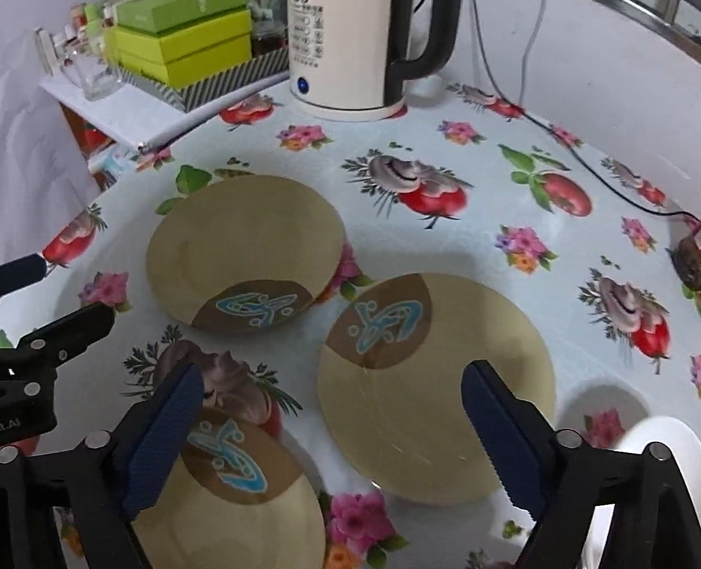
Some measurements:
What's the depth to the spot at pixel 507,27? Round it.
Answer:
43 cm
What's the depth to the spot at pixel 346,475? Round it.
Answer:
19 cm
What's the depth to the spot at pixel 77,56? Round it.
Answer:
39 cm
